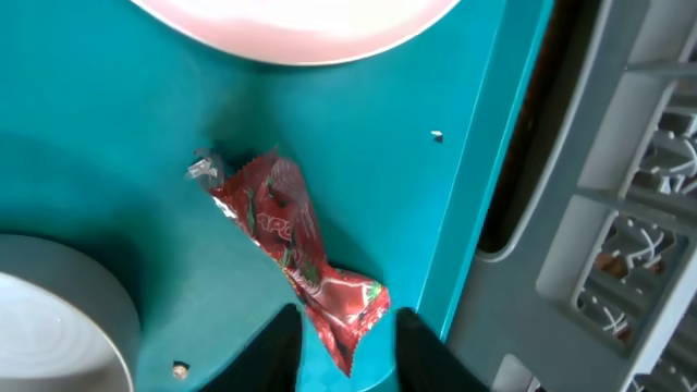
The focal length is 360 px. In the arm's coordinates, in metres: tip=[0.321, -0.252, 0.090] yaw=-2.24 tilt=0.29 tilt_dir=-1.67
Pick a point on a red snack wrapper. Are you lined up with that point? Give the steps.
Red snack wrapper: pixel (294, 245)
Where the gripper would land: (310, 226)
Gap right in the image: about -0.009 m
Gap up in the image: about 0.000 m
Image right, in the arm's axes = (cos(yaw), sin(yaw)) = (cos(-2.24), sin(-2.24)) = (-0.620, -0.784)
Image up, in the arm's axes = (-sin(yaw), cos(yaw)) = (0.784, -0.620)
Move = gap right * image right + gap up * image up = -0.009 * (-0.620, -0.784) + 0.000 * (0.784, -0.620) = (0.006, 0.007) m
Target = tip + move = (0.321, -0.252) + (0.006, 0.007) = (0.327, -0.245) m
Length of the move = sqrt(0.006^2 + 0.007^2) = 0.009 m
Lined up (within 0.02 m)? 0.009 < 0.02, so yes
